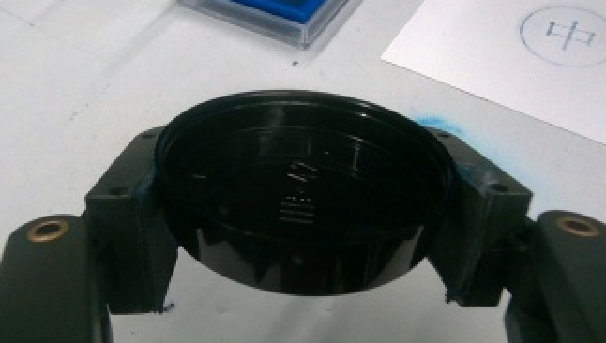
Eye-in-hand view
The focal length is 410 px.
Input: Distance of the point at column 379, row 75 from camera < 20in? Answer in JSON.
Output: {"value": true}
Input: Distance of the point at column 404, row 214 from camera < 2in? Answer in JSON.
Output: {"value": false}
Input: Distance of the point at column 271, row 192 from camera < 1.9in? Answer in JSON.
Output: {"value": false}
Input: Distance of the point at column 372, row 255 from camera < 5.4in? Answer in JSON.
Output: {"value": true}
Input: Distance of the point at column 539, row 278 from camera < 5in? Answer in JSON.
Output: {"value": true}
Input: Distance of the point at column 490, row 53 from camera < 20in? Answer in JSON.
Output: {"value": true}
Input: Under 7.3in from the camera, the point at column 421, row 306? Answer in JSON.
Output: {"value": true}
